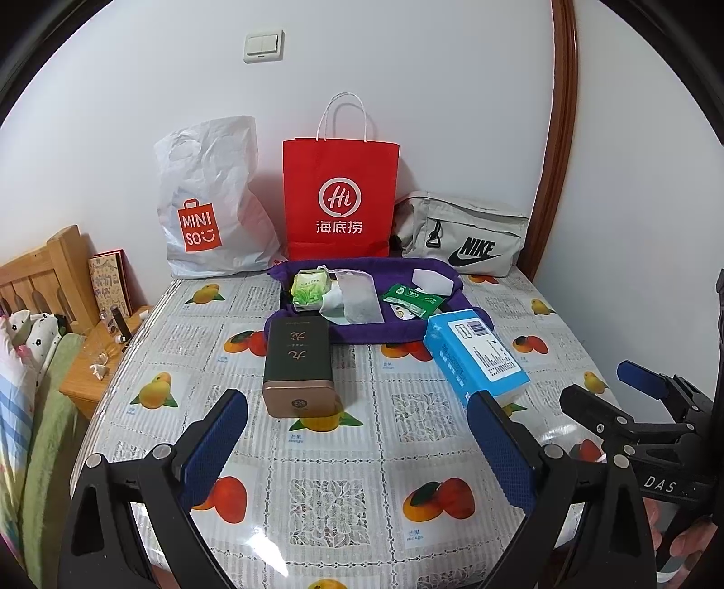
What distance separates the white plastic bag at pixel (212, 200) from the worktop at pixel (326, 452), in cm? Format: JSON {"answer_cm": 44.2}
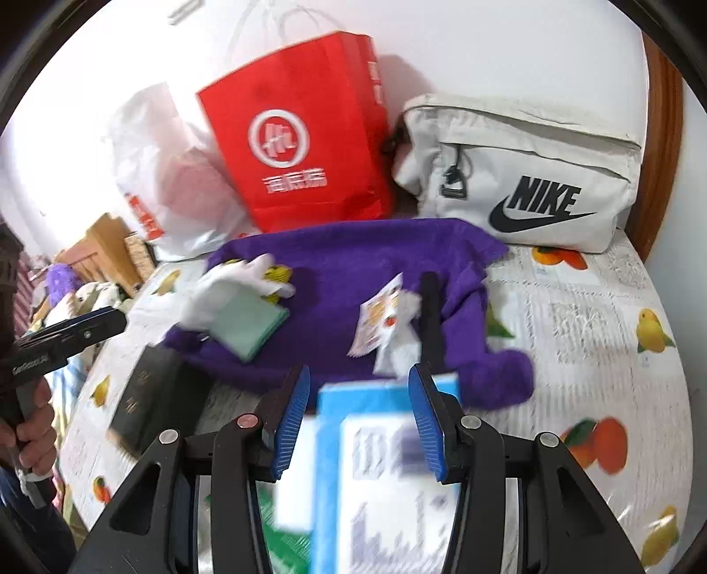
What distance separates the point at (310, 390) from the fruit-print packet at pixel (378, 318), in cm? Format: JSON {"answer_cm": 8.4}
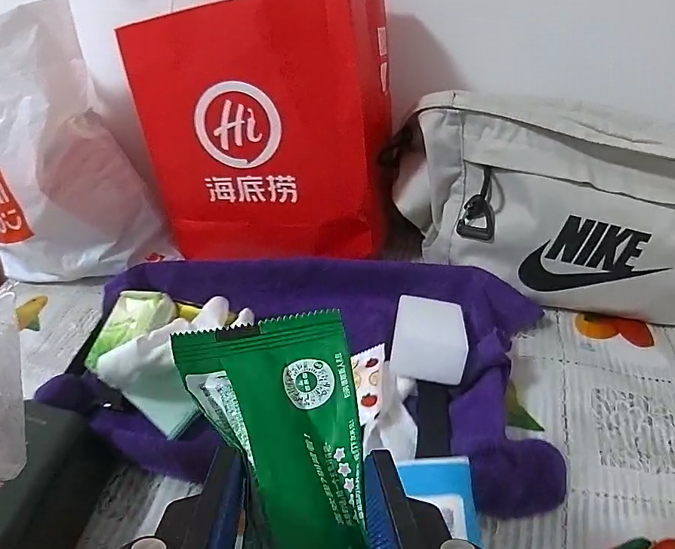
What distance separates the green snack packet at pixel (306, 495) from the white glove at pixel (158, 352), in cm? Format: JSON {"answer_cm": 21.2}
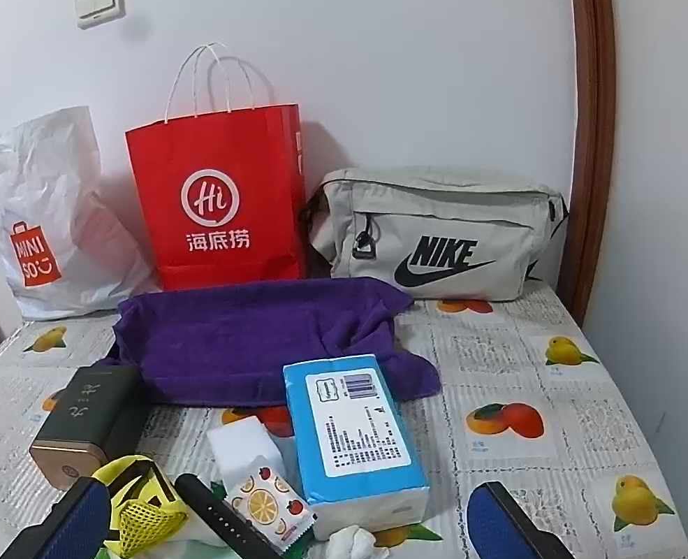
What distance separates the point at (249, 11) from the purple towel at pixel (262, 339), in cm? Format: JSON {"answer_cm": 51.0}
